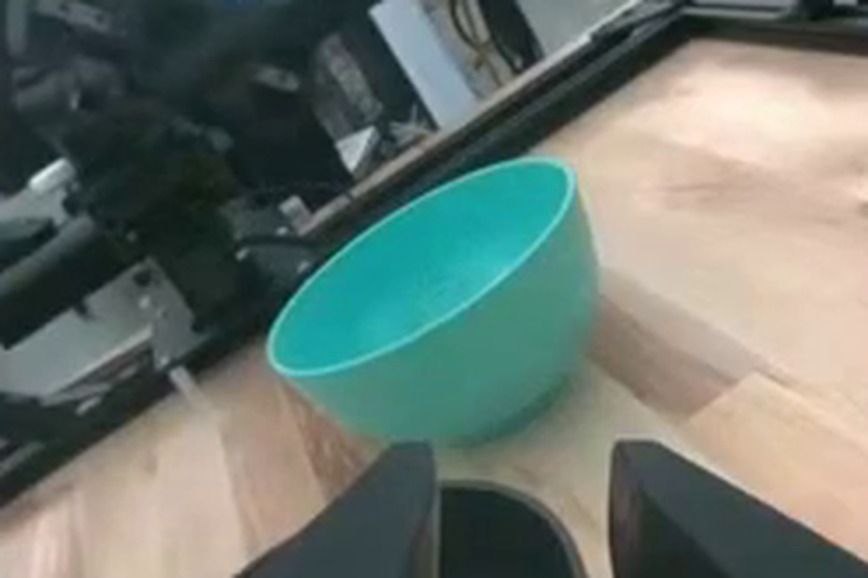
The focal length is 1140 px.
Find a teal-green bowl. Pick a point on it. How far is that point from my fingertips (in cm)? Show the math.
Where the fingertips would meet: at (525, 479), depth: about 10.9 cm
Teal-green bowl: at (428, 338), depth: about 41.3 cm
Forward = object depth - fingertip depth = 41.3 - 10.9 = 30.4 cm
Right of the fingertips: about -0.5 cm
Down from the fingertips: about 0.0 cm
Total distance = sqrt(forward^2 + right^2 + down^2) = sqrt(30.4^2 + (-0.5)^2 + 0.0^2) = 30.4 cm
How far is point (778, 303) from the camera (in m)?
0.45
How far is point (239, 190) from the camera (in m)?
0.78
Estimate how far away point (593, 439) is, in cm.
44.3
